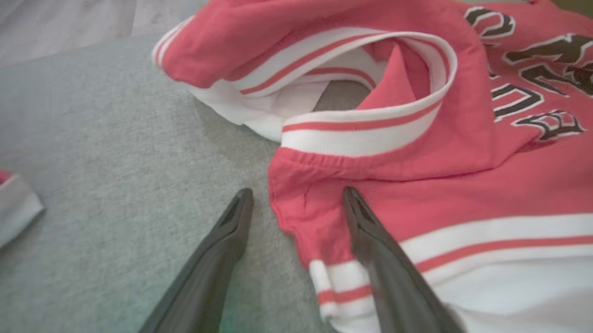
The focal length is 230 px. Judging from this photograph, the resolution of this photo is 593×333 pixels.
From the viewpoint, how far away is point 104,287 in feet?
0.260

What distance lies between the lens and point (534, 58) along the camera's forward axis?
0.141 metres

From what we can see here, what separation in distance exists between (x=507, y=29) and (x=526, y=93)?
4.1 cm

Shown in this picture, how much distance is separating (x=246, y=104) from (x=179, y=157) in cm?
4.3

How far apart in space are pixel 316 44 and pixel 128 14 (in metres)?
1.533

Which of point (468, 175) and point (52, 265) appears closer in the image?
point (52, 265)

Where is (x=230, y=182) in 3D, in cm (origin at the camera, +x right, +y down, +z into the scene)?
(-3.0, 0.3, 10.3)

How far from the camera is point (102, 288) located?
79 mm

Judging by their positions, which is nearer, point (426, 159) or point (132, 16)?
point (426, 159)

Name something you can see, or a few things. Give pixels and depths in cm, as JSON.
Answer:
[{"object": "garment", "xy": [463, 184], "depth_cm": 9.9}]

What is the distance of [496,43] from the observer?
0.135 m

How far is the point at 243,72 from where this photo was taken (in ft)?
0.351

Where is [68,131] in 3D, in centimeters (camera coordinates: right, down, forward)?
(-12.8, -2.5, 12.1)

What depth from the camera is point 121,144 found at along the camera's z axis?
0.113 metres

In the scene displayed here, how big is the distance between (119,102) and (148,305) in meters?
0.121

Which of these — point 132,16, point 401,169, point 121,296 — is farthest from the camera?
point 132,16

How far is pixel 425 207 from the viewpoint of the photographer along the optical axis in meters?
0.096

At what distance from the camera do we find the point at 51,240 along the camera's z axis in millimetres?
87
